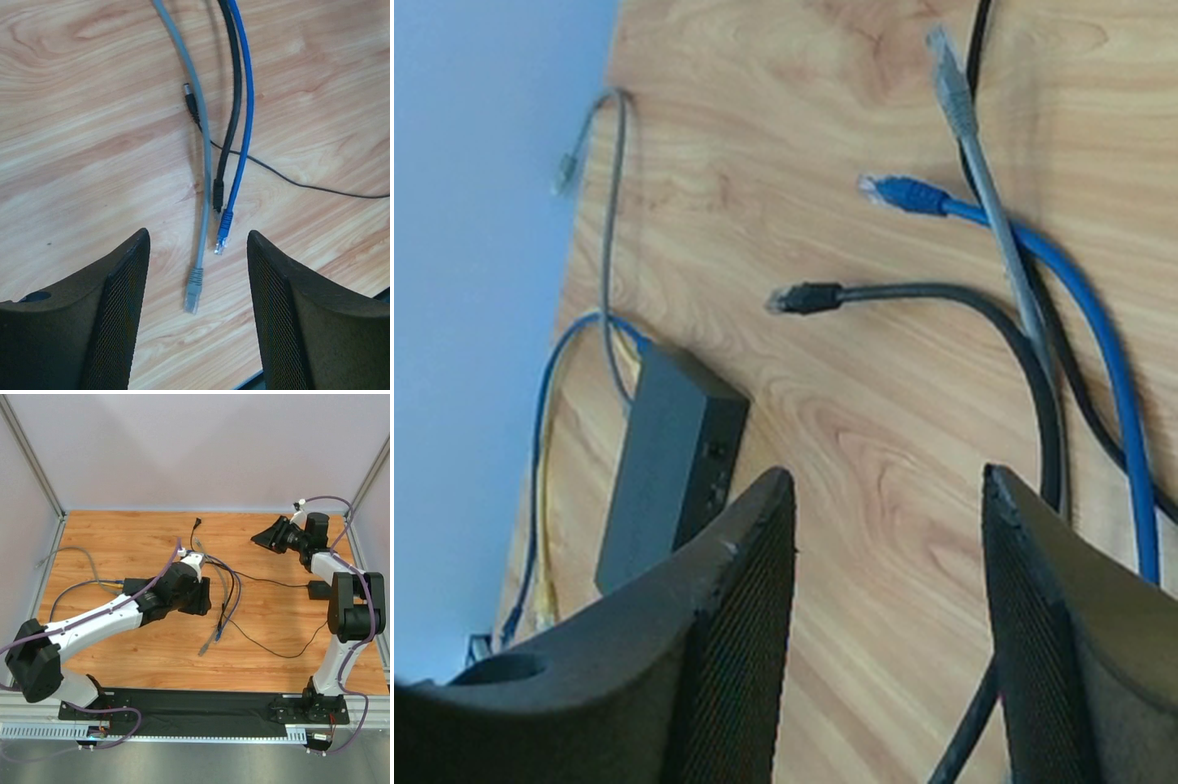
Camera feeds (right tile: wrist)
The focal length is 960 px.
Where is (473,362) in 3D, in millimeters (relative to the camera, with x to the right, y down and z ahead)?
(-274, -27, 879)

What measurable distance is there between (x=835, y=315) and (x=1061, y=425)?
16.2cm

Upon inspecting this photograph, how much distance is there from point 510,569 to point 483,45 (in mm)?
449

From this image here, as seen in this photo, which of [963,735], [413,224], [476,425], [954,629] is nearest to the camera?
[963,735]

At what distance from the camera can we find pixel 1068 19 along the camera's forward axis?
1.075 ft

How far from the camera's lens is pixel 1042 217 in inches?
12.98

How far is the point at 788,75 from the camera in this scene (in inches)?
20.15

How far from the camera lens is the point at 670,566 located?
0.10 m

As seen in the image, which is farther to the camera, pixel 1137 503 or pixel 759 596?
pixel 1137 503

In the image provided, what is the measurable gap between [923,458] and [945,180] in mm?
113

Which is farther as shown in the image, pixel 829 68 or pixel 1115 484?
pixel 829 68

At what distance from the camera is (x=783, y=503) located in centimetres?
13.0

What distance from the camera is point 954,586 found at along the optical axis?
1.156ft

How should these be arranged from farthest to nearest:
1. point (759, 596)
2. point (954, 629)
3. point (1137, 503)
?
point (954, 629) > point (1137, 503) > point (759, 596)

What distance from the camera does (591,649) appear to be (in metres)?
0.08

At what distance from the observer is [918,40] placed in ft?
1.34

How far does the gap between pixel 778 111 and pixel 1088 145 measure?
23.9 centimetres

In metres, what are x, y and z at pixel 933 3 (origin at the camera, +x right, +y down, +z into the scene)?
(0.064, -0.168, 0.401)

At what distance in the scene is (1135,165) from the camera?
29.5 centimetres

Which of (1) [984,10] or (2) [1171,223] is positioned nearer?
(2) [1171,223]

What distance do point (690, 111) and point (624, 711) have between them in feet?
1.99

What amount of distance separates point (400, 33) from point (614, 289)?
27.5 centimetres

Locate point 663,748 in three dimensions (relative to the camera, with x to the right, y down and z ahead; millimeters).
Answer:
(-8, 23, 64)
